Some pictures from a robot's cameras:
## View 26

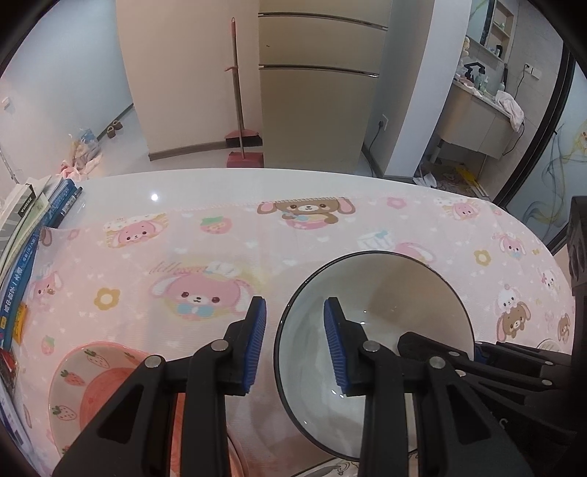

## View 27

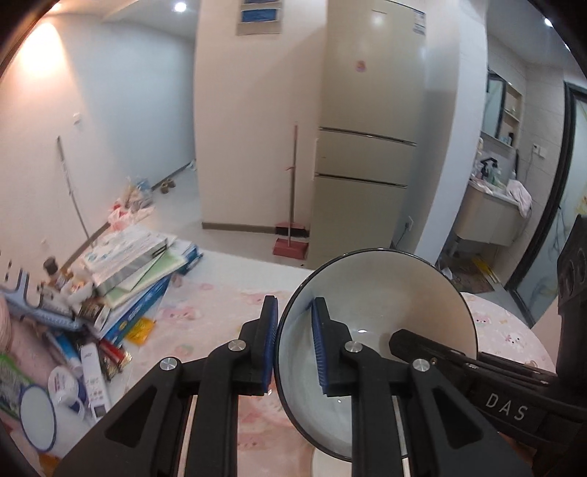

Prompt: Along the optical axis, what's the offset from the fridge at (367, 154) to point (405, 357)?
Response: -92 cm, approximately.

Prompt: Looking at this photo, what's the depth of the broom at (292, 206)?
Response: About 147 cm from the camera.

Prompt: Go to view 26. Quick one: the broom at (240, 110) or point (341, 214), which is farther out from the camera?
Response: the broom at (240, 110)

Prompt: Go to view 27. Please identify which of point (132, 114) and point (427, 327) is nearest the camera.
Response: Point (427, 327), by the look of it.

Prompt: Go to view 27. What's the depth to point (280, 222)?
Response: Its depth is about 177 cm.

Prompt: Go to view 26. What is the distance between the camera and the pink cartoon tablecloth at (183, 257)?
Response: Roughly 19 cm from the viewpoint.

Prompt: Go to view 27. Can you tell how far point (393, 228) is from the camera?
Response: The depth is 126 cm.

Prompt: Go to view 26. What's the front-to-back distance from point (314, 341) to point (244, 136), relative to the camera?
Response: Approximately 108 cm.

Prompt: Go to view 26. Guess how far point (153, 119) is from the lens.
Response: Around 119 cm.

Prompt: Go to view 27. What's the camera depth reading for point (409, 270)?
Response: Point (409, 270) sits about 13 cm away.

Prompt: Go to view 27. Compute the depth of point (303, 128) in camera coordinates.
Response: About 125 cm from the camera.

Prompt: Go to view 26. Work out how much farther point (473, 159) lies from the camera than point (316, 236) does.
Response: It's 136 cm deeper.

